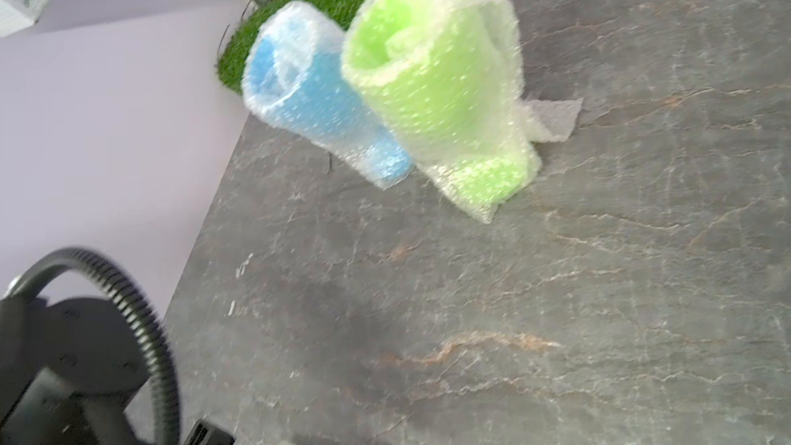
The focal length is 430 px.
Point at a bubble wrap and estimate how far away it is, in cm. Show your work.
Pixel: (434, 51)
Edge pixels: (395, 136), (517, 34)
Size in pixels = √((517 − 395)² + (136 − 34)²) = 159 px
Physical size ≈ 10.4 cm
Depth = focal length × physical size / size in pixels = 430 × 10.4 / 159 = 28.1 cm
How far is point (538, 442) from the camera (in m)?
0.311
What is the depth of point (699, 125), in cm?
32.6
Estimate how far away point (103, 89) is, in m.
0.619
